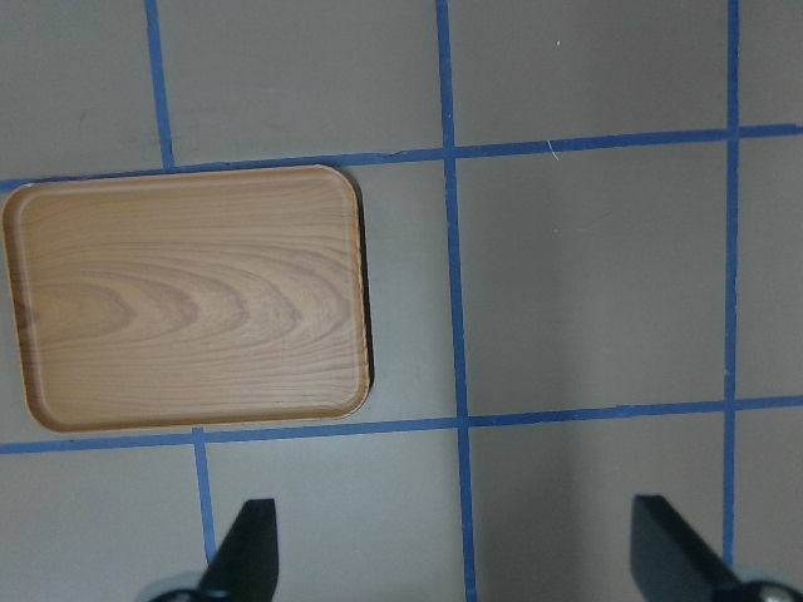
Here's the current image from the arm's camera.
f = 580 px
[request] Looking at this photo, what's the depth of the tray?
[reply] 51.2 cm
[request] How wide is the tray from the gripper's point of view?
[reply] 31.0 cm
